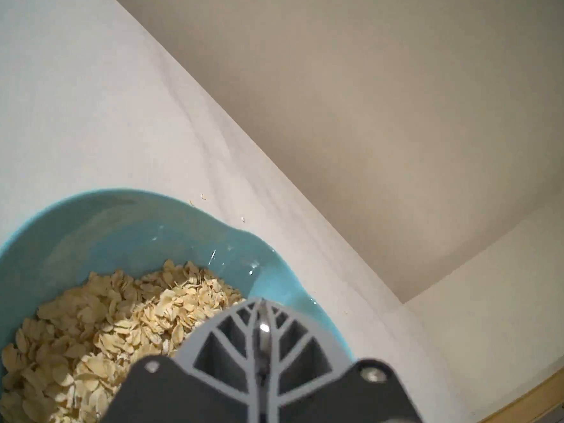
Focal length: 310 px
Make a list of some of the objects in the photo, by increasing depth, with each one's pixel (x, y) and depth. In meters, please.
shiny metal object: [372, 374], 0.076 m
shiny metal object: [263, 333], 0.101 m

